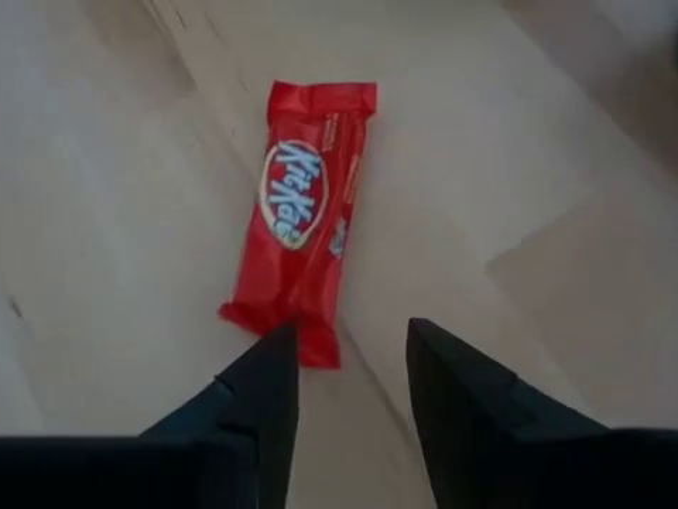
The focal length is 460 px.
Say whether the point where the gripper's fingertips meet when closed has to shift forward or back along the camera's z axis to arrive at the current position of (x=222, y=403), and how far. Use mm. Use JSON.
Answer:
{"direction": "back", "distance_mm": 45}

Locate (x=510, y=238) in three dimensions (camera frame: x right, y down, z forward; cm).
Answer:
(5.3, -0.5, 14.8)

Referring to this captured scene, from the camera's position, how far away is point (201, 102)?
0.160m

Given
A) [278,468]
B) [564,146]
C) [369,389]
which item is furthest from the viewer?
[564,146]

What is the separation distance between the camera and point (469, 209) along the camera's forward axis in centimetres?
15.0

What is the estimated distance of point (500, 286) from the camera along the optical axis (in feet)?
0.471

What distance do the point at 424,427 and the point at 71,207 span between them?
131mm

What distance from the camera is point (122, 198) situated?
0.490 feet

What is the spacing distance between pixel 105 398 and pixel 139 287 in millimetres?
34

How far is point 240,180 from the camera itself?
0.498ft

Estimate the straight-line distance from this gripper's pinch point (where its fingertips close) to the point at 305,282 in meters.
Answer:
0.026

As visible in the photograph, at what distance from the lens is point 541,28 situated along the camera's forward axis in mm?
170

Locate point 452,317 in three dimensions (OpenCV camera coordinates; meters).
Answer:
(0.034, 0.019, 0.141)

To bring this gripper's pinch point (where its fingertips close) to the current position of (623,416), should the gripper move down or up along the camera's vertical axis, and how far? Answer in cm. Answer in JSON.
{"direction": "down", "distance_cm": 2.6}

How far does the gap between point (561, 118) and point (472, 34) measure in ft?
0.142

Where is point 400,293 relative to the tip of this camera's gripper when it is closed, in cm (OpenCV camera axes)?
(1.7, -0.7, 3.3)

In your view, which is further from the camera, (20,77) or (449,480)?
(20,77)

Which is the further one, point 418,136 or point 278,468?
point 418,136

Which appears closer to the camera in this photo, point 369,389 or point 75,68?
point 369,389

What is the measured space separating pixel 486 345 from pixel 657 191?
0.075 meters

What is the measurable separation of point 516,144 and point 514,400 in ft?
0.364

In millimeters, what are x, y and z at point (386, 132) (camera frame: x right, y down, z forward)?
(16, -41, 158)

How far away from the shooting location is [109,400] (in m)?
0.131

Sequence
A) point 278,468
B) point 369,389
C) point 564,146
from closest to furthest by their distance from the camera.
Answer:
point 278,468, point 369,389, point 564,146

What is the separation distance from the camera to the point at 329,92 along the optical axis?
14.9 cm

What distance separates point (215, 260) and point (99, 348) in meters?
0.044

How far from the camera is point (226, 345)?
0.449 feet
